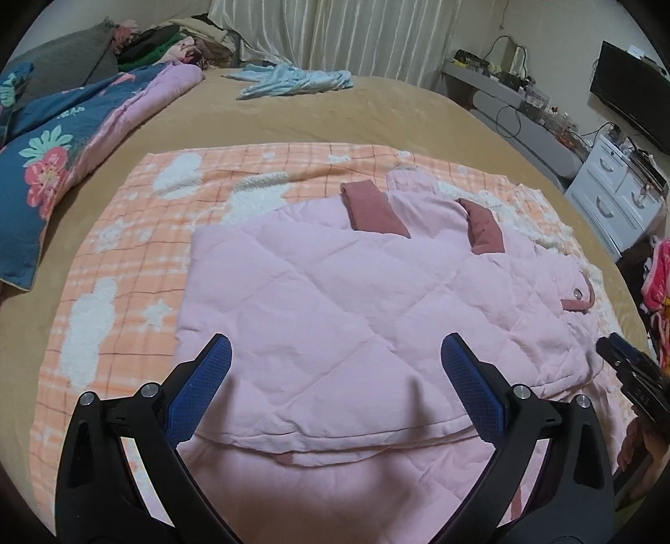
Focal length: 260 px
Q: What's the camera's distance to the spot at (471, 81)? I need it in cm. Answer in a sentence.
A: Measured from the camera, the spot at (471, 81) is 159.6 centimetres away.
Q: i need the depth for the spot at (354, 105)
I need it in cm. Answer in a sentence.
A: The spot at (354, 105) has a depth from the camera of 69.2 centimetres.
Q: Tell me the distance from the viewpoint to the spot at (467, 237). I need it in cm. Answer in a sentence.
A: The camera sees the spot at (467, 237) at a depth of 32.5 centimetres.
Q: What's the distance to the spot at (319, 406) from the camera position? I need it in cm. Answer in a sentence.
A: The camera sees the spot at (319, 406) at a depth of 13.4 centimetres.
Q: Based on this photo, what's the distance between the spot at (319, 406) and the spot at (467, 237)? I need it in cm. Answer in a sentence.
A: The distance separating the spot at (319, 406) and the spot at (467, 237) is roughly 29.8 centimetres.
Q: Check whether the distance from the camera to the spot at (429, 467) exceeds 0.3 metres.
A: no
